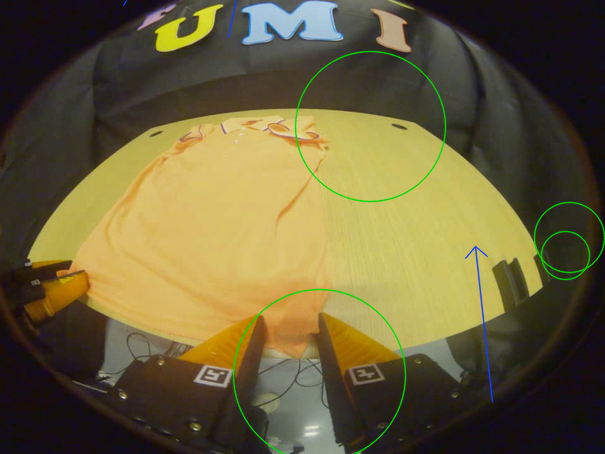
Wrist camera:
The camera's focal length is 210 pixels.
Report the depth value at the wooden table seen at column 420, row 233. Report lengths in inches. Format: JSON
{"value_in": 8.0}
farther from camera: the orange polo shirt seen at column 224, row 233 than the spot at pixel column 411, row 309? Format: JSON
{"value": true}
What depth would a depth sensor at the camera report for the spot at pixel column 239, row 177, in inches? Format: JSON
{"value_in": 10.4}
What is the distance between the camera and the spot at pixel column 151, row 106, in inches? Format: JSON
{"value_in": 19.7}
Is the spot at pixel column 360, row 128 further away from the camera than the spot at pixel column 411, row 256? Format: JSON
{"value": true}
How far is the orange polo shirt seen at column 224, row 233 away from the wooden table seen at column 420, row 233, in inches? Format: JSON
{"value_in": 8.5}
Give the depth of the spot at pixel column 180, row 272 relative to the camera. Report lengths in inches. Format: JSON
{"value_in": 6.2}
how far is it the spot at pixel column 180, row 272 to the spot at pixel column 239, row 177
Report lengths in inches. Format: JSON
{"value_in": 6.6}
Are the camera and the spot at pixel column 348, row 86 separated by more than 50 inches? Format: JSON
{"value": false}
